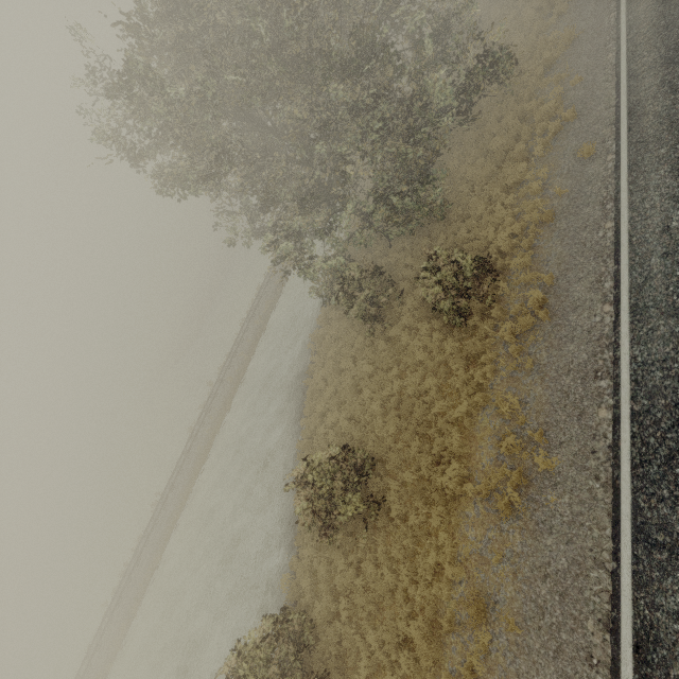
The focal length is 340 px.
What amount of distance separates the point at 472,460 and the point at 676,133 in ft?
36.6

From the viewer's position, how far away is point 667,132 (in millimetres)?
9969

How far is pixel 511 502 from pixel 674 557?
3113 mm

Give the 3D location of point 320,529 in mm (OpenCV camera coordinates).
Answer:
(-679, 6968, 12422)

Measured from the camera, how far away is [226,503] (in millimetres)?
22266

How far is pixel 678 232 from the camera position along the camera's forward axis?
852 cm

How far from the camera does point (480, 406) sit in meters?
10.9

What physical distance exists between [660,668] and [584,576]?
153 centimetres

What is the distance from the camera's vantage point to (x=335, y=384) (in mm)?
17844

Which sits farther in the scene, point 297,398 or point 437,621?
point 297,398

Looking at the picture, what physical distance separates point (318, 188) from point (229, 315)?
34363 mm

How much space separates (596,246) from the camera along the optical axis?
10258 millimetres

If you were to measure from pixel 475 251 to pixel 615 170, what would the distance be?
4864mm

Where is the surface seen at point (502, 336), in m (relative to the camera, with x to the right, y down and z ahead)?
(5.38, -0.09, 11.21)

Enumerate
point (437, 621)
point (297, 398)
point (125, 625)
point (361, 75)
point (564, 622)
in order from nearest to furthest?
point (564, 622)
point (437, 621)
point (361, 75)
point (297, 398)
point (125, 625)

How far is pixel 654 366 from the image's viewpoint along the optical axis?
7676 mm

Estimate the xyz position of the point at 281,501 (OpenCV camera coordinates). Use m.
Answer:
(-2.95, 8.27, 17.34)

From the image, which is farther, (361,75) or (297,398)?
(297,398)

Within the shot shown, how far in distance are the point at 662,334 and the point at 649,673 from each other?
6.51 metres

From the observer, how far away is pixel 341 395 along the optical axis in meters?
16.9

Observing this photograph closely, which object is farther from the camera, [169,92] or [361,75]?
[361,75]

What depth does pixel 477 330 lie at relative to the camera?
12219 millimetres

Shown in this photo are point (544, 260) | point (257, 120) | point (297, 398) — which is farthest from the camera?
point (297, 398)
